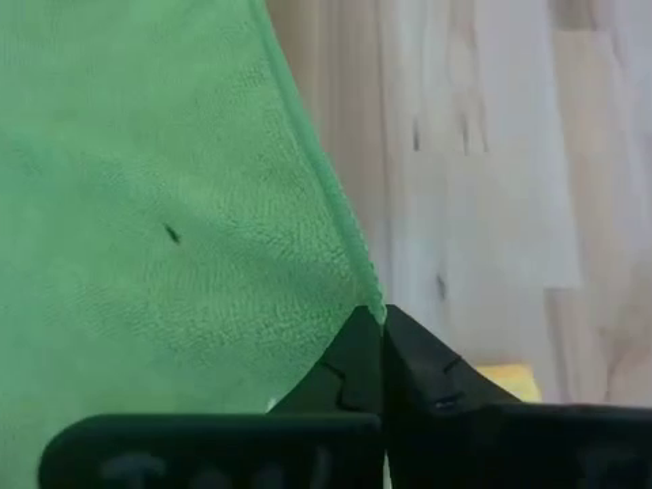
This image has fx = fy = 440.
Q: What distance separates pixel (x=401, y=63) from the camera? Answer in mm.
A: About 235 mm from the camera.
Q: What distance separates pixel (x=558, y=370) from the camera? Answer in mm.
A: About 205 mm from the camera.
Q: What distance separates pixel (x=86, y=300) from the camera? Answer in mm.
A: About 183 mm from the camera.
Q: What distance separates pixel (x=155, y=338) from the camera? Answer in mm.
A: About 178 mm from the camera.
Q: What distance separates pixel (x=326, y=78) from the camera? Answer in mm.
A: About 230 mm from the camera.
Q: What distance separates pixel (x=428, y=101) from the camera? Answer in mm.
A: About 231 mm from the camera.
